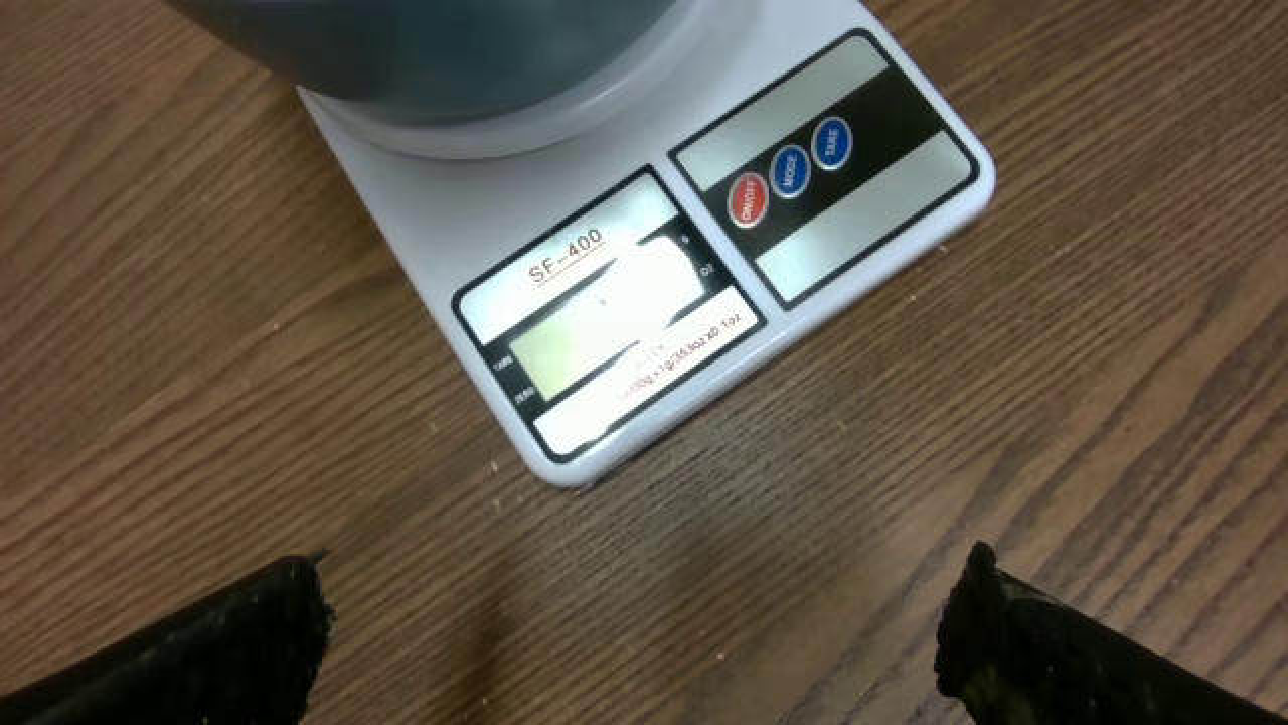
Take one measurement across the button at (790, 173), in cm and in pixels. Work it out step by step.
Actual size ≈ 1.5 cm
Edge pixels: (790, 146), (790, 198)
Size in the image = 198 - 146 = 52 px
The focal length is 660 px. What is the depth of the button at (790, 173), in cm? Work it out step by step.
Distance = focal length · actual size / size in the image = 660 · 1.5 / 52 = 19.0 cm
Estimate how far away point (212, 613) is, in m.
0.073
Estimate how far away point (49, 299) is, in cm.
22.1
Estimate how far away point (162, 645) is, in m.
0.066
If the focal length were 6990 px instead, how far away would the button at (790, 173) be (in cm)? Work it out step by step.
Distance = focal length · actual size / size in the image = 6990 · 1.5 / 52 = 201.6 cm
